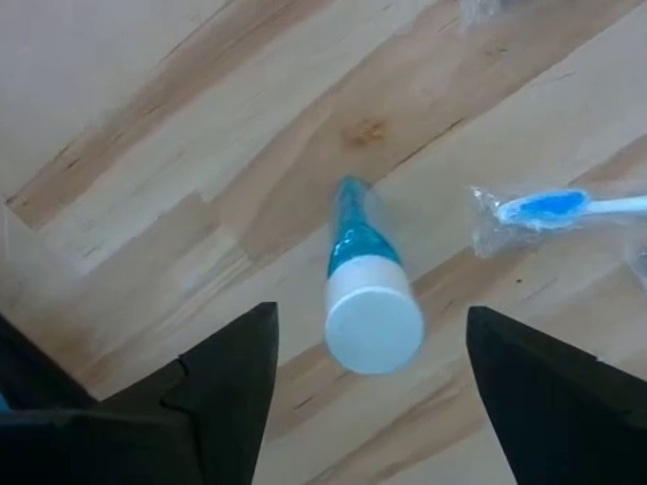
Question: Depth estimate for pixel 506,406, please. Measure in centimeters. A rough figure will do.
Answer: 9

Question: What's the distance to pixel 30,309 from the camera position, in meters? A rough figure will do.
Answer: 0.20

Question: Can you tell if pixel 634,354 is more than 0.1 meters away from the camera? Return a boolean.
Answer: true

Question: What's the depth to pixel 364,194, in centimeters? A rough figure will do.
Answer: 17

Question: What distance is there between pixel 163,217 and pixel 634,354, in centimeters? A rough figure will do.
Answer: 22

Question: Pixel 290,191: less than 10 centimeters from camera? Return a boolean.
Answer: false

